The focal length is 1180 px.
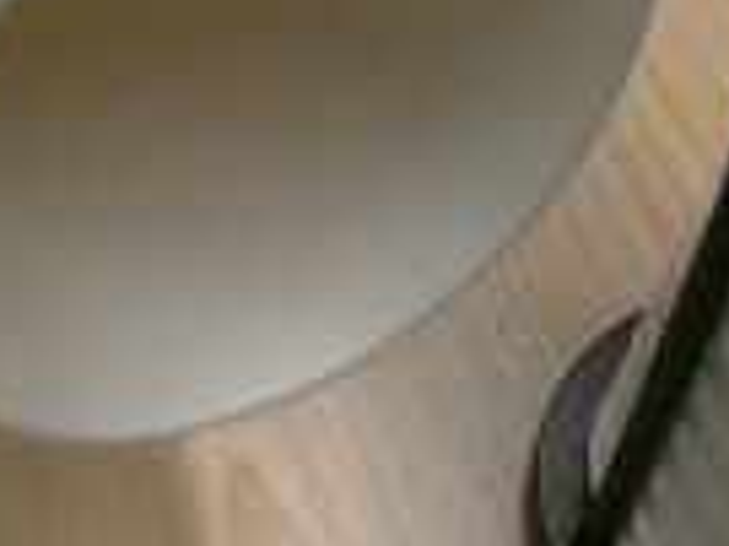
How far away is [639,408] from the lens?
18.6cm

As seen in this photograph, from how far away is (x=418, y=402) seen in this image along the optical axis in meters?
0.255

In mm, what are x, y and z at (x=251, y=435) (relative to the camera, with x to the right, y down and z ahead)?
(-24, 34, 246)

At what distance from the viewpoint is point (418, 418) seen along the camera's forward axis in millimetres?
253

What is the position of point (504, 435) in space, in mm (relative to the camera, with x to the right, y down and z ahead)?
(29, 34, 252)

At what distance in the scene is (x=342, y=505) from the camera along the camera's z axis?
23.7cm

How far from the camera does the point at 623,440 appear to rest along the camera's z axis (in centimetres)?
19.4

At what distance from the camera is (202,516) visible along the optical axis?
23.2cm

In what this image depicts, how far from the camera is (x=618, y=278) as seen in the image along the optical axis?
0.283m

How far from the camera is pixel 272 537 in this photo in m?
0.231

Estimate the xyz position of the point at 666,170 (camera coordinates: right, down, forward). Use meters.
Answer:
(0.074, -0.025, 0.306)

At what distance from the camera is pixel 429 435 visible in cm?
25.0
